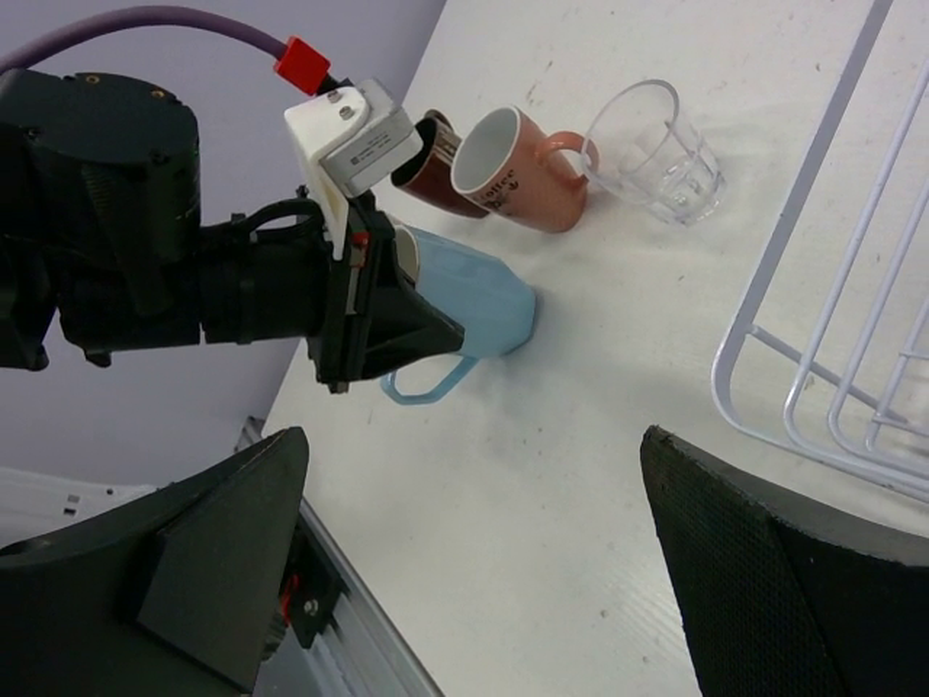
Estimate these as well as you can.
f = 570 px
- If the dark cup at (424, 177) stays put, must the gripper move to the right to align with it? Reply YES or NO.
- NO
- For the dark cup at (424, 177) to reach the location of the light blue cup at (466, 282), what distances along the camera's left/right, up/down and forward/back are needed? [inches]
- right 1.4 in, down 3.9 in, back 4.1 in
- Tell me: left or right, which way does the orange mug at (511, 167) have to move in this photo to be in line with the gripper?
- left
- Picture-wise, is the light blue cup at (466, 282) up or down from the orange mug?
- down
